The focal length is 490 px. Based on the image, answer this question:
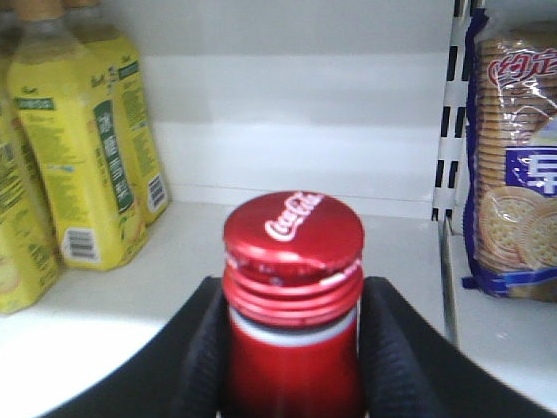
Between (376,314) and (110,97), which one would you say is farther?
(110,97)

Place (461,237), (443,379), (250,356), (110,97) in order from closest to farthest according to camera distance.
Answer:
1. (443,379)
2. (250,356)
3. (110,97)
4. (461,237)

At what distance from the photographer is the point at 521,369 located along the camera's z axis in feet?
1.020

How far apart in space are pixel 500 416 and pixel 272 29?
40.2 centimetres

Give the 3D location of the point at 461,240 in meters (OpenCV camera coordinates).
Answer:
(0.161, 0.028, 0.432)

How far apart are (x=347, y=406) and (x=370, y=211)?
1.253 feet

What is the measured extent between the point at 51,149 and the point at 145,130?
0.106 metres

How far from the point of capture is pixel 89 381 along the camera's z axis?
33.1 centimetres

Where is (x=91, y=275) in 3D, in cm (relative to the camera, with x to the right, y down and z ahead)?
(-15.8, 5.6, 42.9)

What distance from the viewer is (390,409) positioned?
0.090 m

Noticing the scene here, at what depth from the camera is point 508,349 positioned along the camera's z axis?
326 millimetres

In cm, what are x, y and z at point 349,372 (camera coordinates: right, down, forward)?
(1.4, 3.3, 10.1)

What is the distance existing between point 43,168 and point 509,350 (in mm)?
359

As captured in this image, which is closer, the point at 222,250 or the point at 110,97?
the point at 110,97

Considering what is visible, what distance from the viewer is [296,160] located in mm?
471

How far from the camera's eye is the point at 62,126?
363 mm

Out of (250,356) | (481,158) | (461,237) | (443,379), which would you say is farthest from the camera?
(461,237)

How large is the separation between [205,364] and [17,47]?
38.6cm

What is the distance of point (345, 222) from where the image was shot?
97 millimetres

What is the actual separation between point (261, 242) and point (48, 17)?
1.116ft

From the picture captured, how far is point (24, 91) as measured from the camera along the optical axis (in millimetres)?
353

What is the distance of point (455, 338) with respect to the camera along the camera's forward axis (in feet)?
1.112

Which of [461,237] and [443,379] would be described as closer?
[443,379]
